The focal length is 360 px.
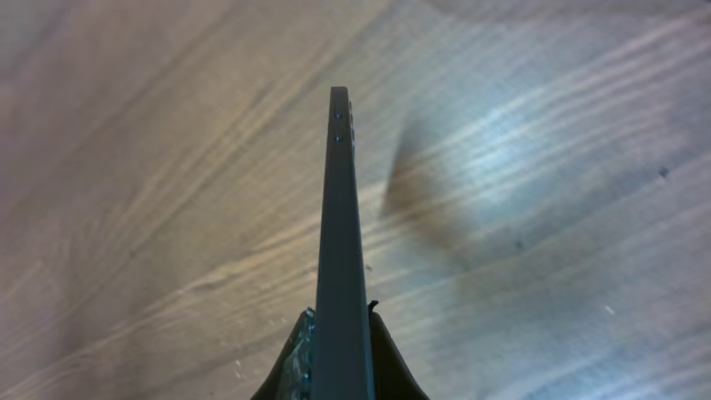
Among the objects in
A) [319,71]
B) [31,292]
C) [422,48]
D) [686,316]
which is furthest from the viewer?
[31,292]

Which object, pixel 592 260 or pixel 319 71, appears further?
pixel 319 71

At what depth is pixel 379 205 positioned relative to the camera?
271 mm

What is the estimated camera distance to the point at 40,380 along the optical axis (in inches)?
17.00

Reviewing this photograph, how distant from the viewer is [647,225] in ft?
0.68

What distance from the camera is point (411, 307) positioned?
259 mm

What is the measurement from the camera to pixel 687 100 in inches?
7.95

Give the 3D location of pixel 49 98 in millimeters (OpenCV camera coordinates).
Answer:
(-375, -124, 442)

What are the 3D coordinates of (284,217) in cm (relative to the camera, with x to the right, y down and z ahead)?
(-5.6, 1.6, 30.3)

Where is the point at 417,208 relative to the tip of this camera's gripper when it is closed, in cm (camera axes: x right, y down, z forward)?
(4.7, -2.8, 16.5)

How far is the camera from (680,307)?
0.20m

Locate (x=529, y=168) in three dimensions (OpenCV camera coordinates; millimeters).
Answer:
(115, -19, 232)

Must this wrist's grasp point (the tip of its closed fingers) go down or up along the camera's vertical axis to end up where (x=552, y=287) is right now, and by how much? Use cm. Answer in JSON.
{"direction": "down", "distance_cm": 2.1}

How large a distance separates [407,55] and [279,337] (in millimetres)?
247

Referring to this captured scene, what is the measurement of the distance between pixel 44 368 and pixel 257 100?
422 millimetres

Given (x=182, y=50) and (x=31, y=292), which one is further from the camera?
(x=31, y=292)

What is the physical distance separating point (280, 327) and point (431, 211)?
15.9 centimetres

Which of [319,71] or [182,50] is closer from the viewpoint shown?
[319,71]

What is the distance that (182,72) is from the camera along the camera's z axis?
0.35m

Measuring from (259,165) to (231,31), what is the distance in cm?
13.0

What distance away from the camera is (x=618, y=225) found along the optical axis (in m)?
0.21

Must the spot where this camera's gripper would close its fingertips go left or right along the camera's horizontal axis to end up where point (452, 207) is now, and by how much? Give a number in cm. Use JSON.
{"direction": "right", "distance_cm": 7.0}

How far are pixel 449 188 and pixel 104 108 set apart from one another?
387 millimetres

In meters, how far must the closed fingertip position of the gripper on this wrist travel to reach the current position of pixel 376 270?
0.18

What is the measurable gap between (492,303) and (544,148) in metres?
0.11

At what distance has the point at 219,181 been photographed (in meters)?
0.33

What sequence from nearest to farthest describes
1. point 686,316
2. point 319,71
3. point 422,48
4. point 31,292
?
point 686,316
point 422,48
point 319,71
point 31,292
